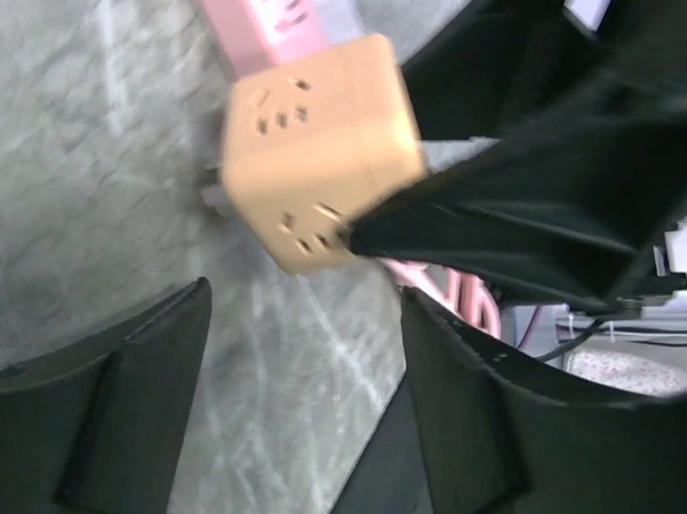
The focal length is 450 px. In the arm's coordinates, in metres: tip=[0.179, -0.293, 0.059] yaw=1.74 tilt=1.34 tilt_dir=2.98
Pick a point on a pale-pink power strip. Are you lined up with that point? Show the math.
Pale-pink power strip: at (268, 29)
Going straight down, the gripper lands at: (210, 304)
Gap right in the image: about -0.010 m (measured parallel to the ground, though from here the point appears right of the landing spot)
Gap up in the image: about 0.105 m
Image right, in the arm's axes = (cos(yaw), sin(yaw)) = (cos(1.74), sin(1.74)) = (-0.168, 0.986)
Image up, in the arm's axes = (-sin(yaw), cos(yaw)) = (-0.986, -0.168)
Move = gap right * image right + gap up * image up = -0.010 * (-0.168, 0.986) + 0.105 * (-0.986, -0.168) = (-0.102, -0.028) m
New position = tip + move = (0.179, -0.293) + (-0.102, -0.028) = (0.077, -0.321) m
Length of the move = sqrt((-0.102)^2 + (-0.028)^2) = 0.106 m
Lined up (within 0.02 m)? 0.106 >= 0.02, so no
